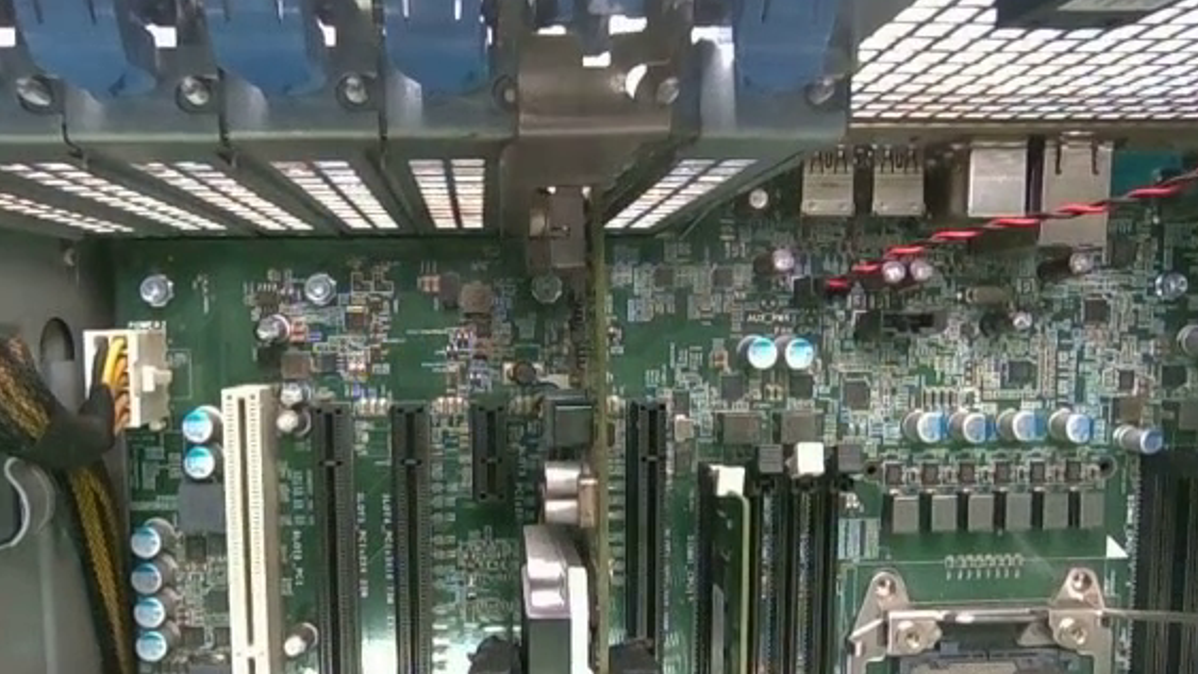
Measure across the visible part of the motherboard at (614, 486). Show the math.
Physical size ≈ 27.6 cm
Opposite edges: (128, 457), (1139, 518)
Size in pixels = √((1139 − 128)² + (518 − 457)²) = 1013 px
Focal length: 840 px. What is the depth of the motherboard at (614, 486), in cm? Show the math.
Depth = focal length × physical size / size in pixels = 840 × 27.6 / 1013 = 22.9 cm
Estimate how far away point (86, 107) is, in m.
0.106
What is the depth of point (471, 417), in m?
0.219
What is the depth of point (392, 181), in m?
0.141
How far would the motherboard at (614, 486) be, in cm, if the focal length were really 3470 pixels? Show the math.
Depth = focal length × physical size / size in pixels = 3470 × 27.6 / 1013 = 94.5 cm
